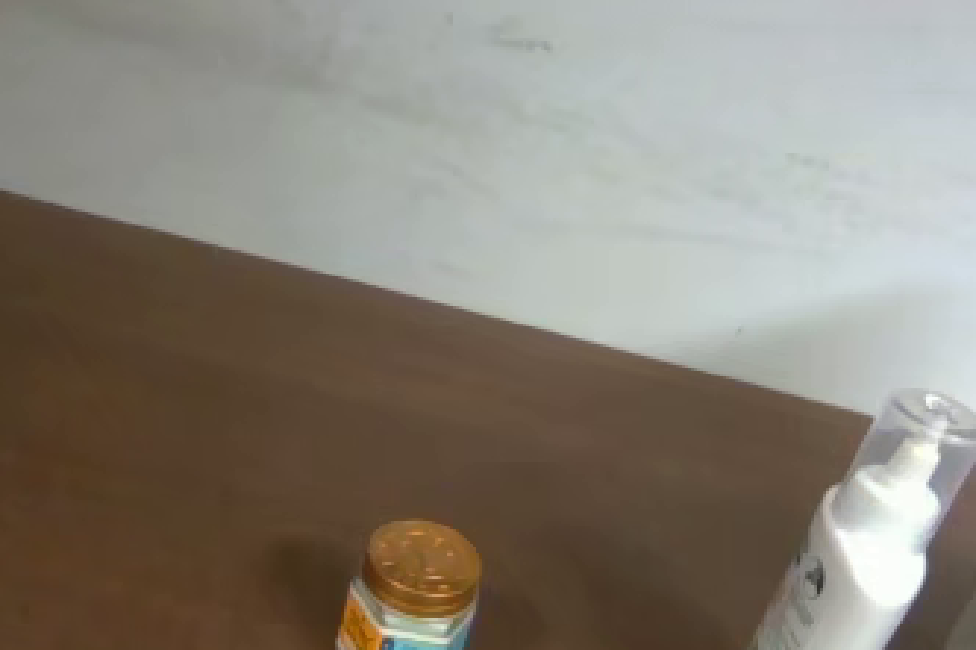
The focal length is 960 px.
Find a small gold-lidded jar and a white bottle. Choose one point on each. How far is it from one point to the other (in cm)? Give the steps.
Small gold-lidded jar: at (410, 610), depth ≈ 31.1 cm
White bottle: at (854, 577), depth ≈ 29.0 cm
Gap across the image ≈ 13.6 cm
Depth gap = 31.1 - 29.0 = 2.1 cm
Distance = sqrt(gap across the image^2 + depth gap^2) = sqrt(13.6^2 + 2.1^2) = 13.8 cm
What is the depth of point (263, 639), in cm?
34.4
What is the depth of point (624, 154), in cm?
58.5
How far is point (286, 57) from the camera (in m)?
0.587
